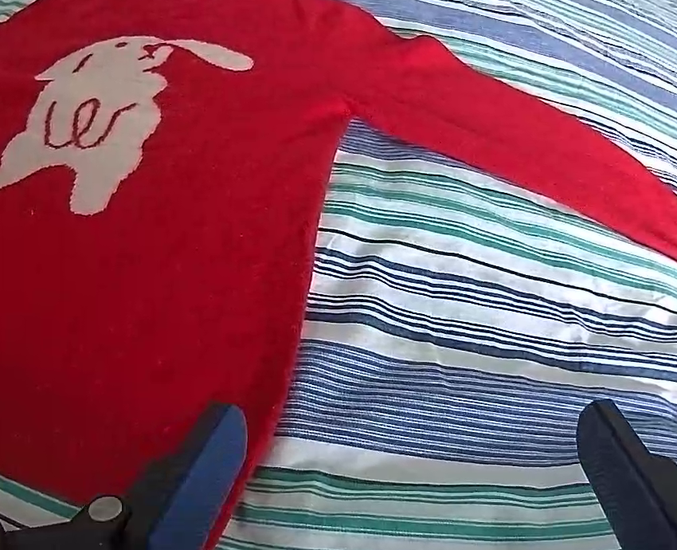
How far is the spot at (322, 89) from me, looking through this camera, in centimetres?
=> That's 35.2 centimetres.
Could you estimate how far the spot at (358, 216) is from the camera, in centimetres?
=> That's 29.7 centimetres.
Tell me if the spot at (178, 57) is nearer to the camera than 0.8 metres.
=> yes
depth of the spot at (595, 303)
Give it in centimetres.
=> The camera is 28.8 centimetres from the spot at (595, 303).
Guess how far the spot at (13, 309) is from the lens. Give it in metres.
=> About 0.225 metres from the camera.
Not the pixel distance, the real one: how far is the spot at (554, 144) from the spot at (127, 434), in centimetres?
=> About 36.3 centimetres apart.
